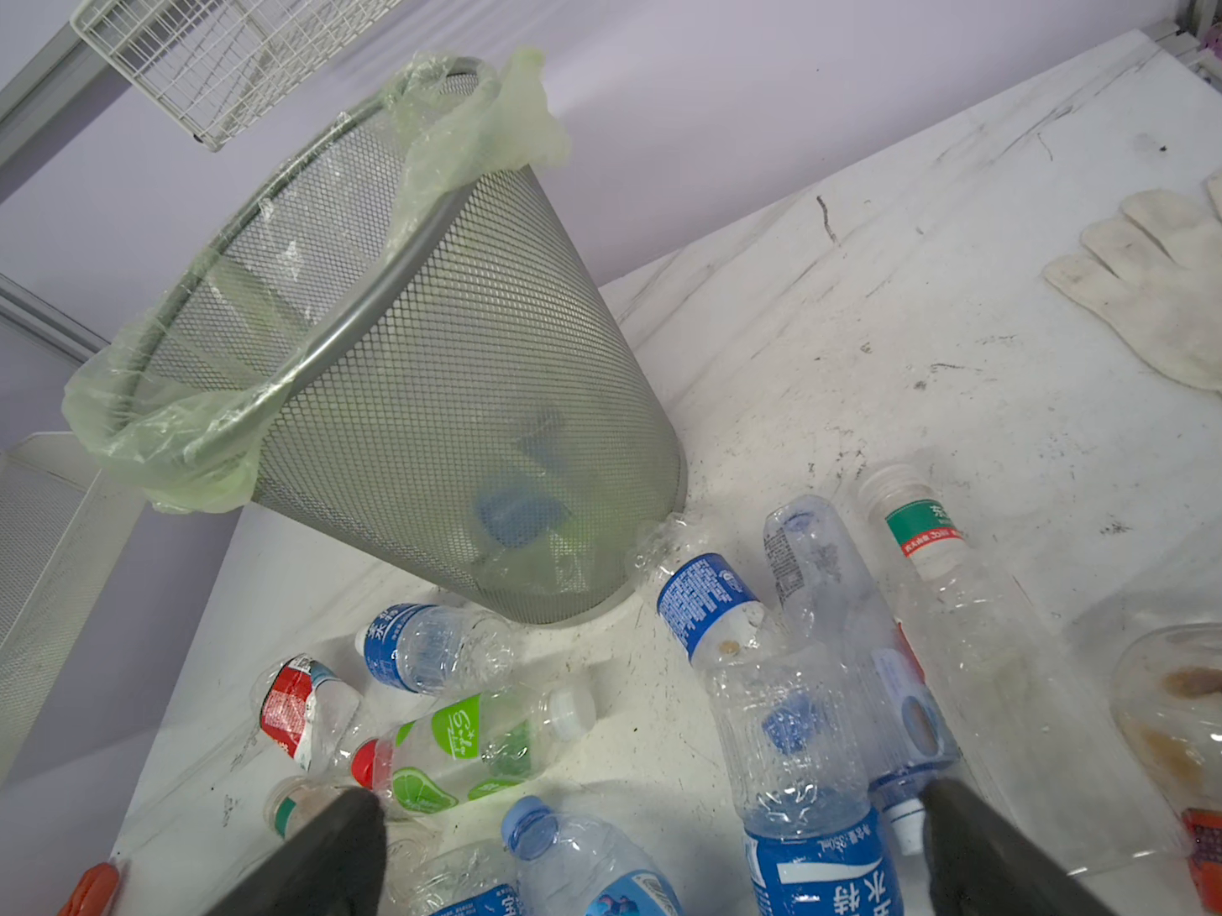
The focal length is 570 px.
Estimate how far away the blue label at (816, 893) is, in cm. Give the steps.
True size ≈ 6.2 cm
Edge pixels: (758, 905), (897, 878)
Apparent size = √((897 - 758)² + (905 - 878)²) = 142 px
Depth = focal length × true size / apparent size = 570 × 6.2 / 142 = 24.9 cm
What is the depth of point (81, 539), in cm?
53.8
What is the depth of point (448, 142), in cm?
23.1
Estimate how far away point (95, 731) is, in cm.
61.6
